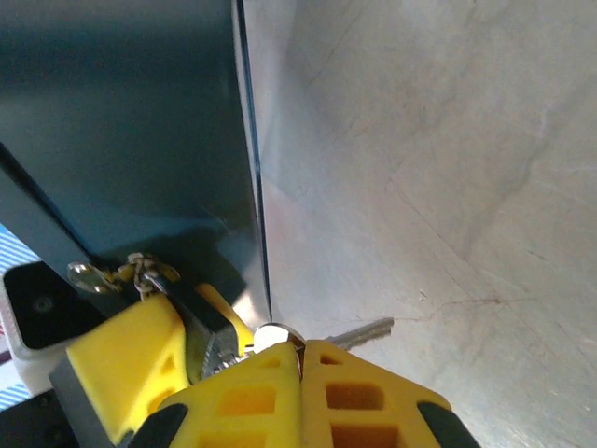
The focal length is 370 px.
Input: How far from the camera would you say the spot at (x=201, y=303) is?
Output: 11.2 centimeters.
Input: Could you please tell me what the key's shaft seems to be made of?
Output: It seems to be made of metal.
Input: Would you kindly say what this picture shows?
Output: The picture shows yellow gripper fingers closed near a metal key, beside a dark panel and a pale, marbled surface.
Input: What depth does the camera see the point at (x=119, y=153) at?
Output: 9.5 centimeters.
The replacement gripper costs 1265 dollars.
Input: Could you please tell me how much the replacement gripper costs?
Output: The replacement gripper costs 1265 dollars.
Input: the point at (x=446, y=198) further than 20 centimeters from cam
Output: No.
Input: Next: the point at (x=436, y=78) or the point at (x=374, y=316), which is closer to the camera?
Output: The point at (x=436, y=78).
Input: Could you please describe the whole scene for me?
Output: Two yellow gripper fingers with hollow sections meet at the bottom of the view, with a metal key just beyond their tips. A dark, smooth panel fills the upper left, and a pale grey surface with faint veins covers the right. At the lower left there are more yellow and black parts, a small metal chain, and a white and black object near some blue and white stripes.
